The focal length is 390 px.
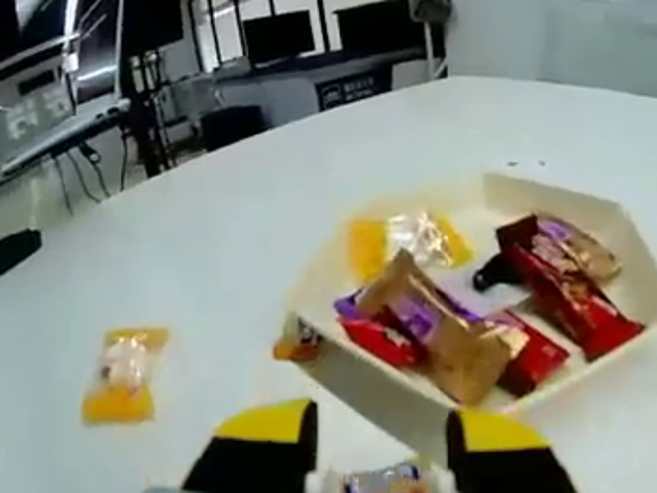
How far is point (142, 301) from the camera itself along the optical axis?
28.4 cm

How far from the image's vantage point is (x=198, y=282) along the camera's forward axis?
0.960 ft

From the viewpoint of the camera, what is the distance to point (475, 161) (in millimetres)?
405

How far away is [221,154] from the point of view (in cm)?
62.7

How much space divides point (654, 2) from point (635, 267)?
2380 millimetres

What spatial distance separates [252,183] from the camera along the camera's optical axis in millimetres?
464

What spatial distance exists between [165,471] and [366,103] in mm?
769

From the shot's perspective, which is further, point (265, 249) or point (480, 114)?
point (480, 114)

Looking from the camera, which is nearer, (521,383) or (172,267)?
(521,383)

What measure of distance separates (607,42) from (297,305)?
95.75 inches

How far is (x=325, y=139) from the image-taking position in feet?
1.907

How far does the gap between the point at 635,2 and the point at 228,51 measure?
511.9 cm

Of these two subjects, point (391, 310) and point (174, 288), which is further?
point (174, 288)

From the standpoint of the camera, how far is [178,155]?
4.018m

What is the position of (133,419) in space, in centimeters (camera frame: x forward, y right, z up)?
(18.2, -11.0, -9.5)

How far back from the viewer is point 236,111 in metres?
2.433

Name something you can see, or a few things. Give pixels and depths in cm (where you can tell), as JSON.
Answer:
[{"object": "snack packets", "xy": [527, 353], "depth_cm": 14.7}, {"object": "white container", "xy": [654, 318]}]

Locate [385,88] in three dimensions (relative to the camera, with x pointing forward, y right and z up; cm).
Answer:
(226.5, 33.6, 97.4)
